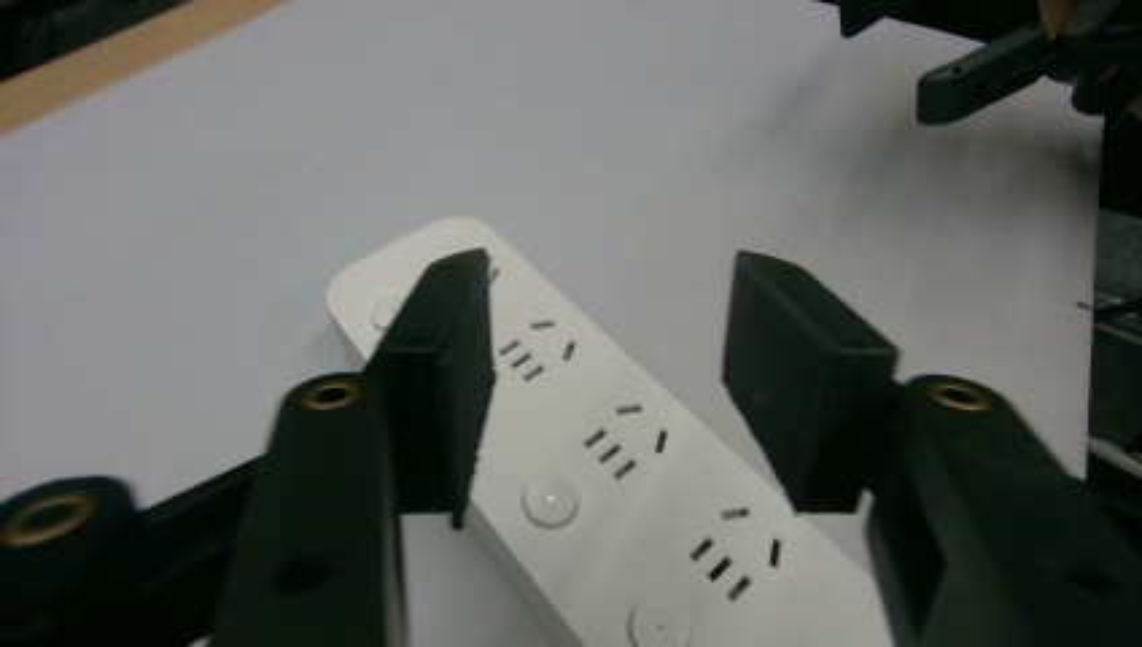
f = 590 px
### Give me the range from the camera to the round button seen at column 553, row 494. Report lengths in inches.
6.3

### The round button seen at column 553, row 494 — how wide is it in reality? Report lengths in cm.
1.5

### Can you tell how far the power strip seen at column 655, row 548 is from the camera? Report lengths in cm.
15.2

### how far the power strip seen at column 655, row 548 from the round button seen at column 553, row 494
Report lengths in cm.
3.0

